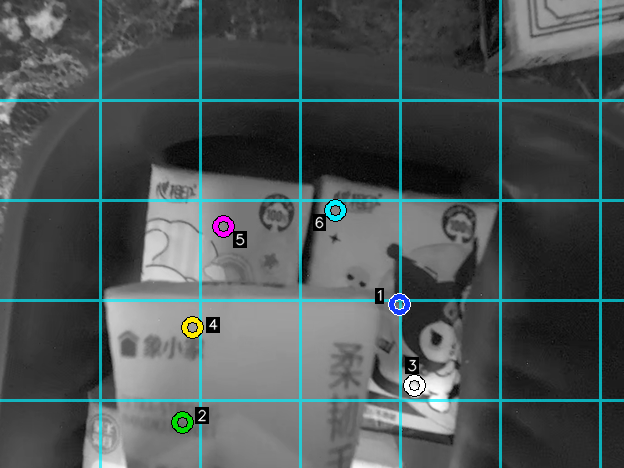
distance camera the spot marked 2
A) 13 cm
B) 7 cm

B

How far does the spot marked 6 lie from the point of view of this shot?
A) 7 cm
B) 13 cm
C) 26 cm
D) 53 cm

B

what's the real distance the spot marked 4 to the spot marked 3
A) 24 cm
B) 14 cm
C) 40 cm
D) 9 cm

D

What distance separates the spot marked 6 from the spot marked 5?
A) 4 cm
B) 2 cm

A

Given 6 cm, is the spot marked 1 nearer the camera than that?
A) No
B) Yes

A

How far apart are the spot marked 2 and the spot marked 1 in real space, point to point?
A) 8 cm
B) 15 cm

A

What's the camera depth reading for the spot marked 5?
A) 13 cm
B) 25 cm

A

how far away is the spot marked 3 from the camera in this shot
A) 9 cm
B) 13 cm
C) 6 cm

B

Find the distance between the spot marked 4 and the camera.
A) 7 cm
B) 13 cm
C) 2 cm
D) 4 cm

A

